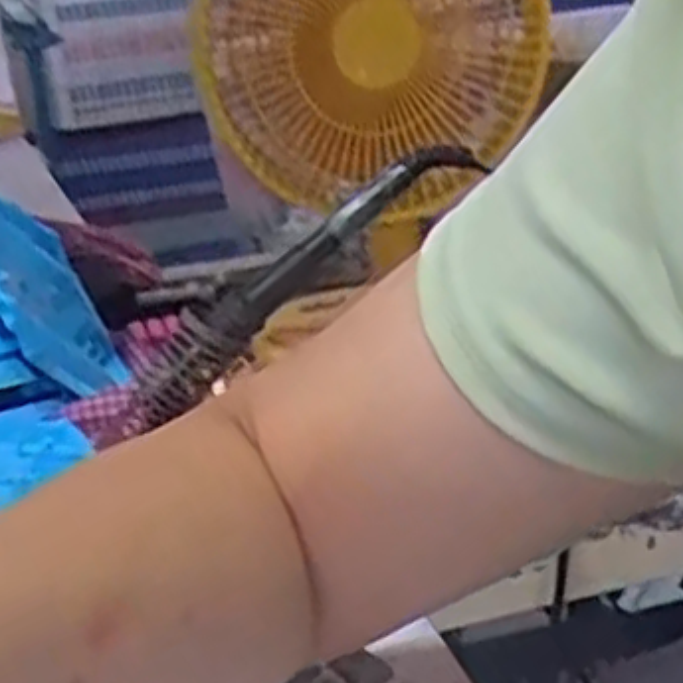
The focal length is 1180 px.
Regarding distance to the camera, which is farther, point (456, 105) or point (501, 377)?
point (456, 105)

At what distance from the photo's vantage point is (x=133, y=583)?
27.1 cm

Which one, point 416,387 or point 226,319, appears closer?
point 416,387

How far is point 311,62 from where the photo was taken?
0.731 metres

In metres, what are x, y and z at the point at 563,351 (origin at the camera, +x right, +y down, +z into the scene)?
(0.057, 0.003, 0.305)

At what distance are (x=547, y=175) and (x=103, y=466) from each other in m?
0.150

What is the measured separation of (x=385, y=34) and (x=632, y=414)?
484 millimetres

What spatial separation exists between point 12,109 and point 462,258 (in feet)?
6.795

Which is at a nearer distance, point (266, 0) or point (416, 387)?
point (416, 387)

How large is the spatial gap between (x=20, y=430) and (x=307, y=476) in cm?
39.3

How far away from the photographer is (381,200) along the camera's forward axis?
564 mm

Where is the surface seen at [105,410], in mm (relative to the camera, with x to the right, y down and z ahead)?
(-146, 43, 724)

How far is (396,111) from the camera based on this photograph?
0.754m

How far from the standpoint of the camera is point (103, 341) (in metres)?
0.796

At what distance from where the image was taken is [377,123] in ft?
2.469

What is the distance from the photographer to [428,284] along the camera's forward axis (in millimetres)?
327

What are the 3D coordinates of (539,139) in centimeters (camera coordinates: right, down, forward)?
(5.3, -5.4, 32.4)

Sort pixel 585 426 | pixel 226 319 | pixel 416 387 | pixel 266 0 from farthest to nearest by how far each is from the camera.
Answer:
pixel 266 0 > pixel 226 319 > pixel 416 387 > pixel 585 426

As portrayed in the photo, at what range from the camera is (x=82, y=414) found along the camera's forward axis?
0.719 m

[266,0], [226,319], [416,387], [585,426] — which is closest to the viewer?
[585,426]

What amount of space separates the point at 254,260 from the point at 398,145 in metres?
0.370

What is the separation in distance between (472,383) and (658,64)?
0.091 metres

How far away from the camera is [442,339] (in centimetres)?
32.0
